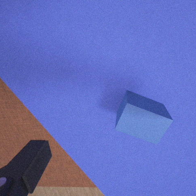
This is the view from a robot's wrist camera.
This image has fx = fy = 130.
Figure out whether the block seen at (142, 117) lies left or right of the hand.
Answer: Right
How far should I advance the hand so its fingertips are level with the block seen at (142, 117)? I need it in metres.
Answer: 0.042 m
